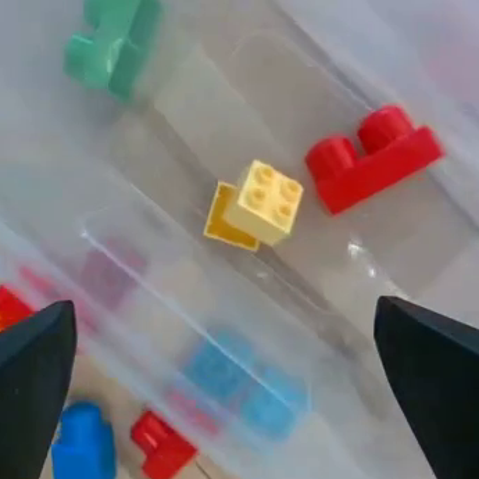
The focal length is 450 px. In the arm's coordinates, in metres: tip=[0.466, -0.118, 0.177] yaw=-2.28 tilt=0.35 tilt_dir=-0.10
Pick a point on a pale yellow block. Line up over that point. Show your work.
Pale yellow block: at (261, 210)
Where the gripper would land: (269, 258)
Gap right in the image ≈ -0.002 m
Gap up in the image ≈ 0.029 m
Image right, in the arm's axes = (cos(yaw), sin(yaw)) = (cos(-2.28), sin(-2.28)) = (-0.651, -0.759)
Image up, in the arm's axes = (-sin(yaw), cos(yaw)) = (0.759, -0.651)
Move = gap right × image right + gap up × image up = -0.002 × (-0.651, -0.759) + 0.029 × (0.759, -0.651) = (0.023, -0.017) m
New position = tip + move = (0.466, -0.118) + (0.023, -0.017) = (0.489, -0.135) m
Length of the move = √(0.023² + (-0.017)²) = 0.029 m
Lined up before moving (within 0.02 m)? 0.029 ≥ 0.02, so no
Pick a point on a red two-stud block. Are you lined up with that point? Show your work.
Red two-stud block: at (404, 147)
Where the gripper would land: (269, 258)
Gap right in the image ≈ 0.069 m
Gap up in the image ≈ 0.061 m
Image right, in the arm's axes = (cos(yaw), sin(yaw)) = (cos(-2.28), sin(-2.28)) = (-0.651, -0.759)
Image up, in the arm's axes = (-sin(yaw), cos(yaw)) = (0.759, -0.651)
Move = gap right × image right + gap up × image up = 0.069 × (-0.651, -0.759) + 0.061 × (0.759, -0.651) = (0.001, -0.092) m
New position = tip + move = (0.466, -0.118) + (0.001, -0.092) = (0.467, -0.210) m
Length of the move = √(0.001² + (-0.092)²) = 0.092 m
Lined up (within 0.02 m)? 0.092 ≥ 0.02, so no
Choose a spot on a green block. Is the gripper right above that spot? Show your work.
Green block: at (107, 54)
Where the gripper would land: (269, 258)
Gap right in the image ≈ -0.089 m
Gap up in the image ≈ 0.116 m
Image right, in the arm's axes = (cos(yaw), sin(yaw)) = (cos(-2.28), sin(-2.28)) = (-0.651, -0.759)
Image up, in the arm's axes = (-sin(yaw), cos(yaw)) = (0.759, -0.651)
Move = gap right × image right + gap up × image up = -0.089 × (-0.651, -0.759) + 0.116 × (0.759, -0.651) = (0.146, -0.008) m
New position = tip + move = (0.466, -0.118) + (0.146, -0.008) = (0.612, -0.126) m
Length of the move = √(0.146² + (-0.008)²) = 0.146 m
Lined up (within 0.02 m)? 0.146 ≥ 0.02, so no
